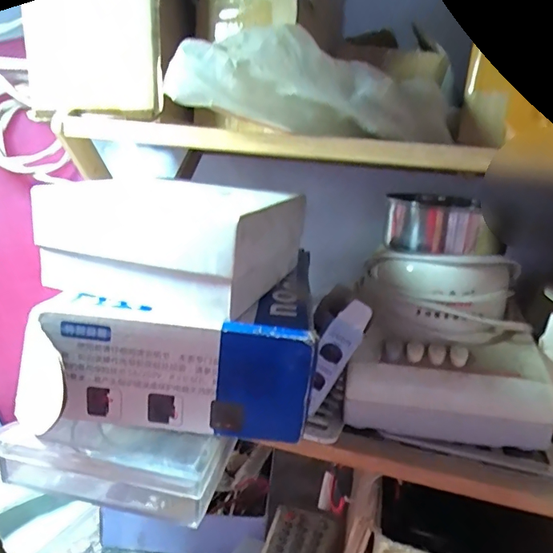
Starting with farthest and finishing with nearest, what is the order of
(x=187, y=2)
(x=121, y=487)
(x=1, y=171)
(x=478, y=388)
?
(x=1, y=171) → (x=187, y=2) → (x=478, y=388) → (x=121, y=487)

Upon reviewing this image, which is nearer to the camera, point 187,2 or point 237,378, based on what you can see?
point 237,378

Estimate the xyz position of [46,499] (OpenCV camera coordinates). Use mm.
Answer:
(-260, 252, 518)

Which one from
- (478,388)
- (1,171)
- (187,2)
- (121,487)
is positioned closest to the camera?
(121,487)

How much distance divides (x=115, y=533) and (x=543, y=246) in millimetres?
456

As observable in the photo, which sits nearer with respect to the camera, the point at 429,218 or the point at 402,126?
the point at 402,126

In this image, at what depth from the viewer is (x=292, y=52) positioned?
0.256 m

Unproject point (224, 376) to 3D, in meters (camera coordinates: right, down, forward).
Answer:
(-0.027, 0.052, 0.239)

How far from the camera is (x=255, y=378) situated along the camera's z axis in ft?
0.785

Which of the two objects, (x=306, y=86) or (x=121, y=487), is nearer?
(x=121, y=487)

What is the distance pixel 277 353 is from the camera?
0.234 m

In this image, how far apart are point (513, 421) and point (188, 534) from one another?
0.261m

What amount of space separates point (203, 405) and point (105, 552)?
0.704ft

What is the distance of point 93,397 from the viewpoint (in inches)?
9.59

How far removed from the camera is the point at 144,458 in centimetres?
23.4

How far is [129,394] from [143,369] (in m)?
0.017

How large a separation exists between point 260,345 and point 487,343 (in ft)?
0.630

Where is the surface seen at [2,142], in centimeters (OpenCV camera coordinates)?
(-32.7, -16.0, 54.7)

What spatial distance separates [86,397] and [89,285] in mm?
61

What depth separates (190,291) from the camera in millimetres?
239

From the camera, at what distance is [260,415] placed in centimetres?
24.5

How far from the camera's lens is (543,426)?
0.994 feet

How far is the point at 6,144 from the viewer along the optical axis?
544mm
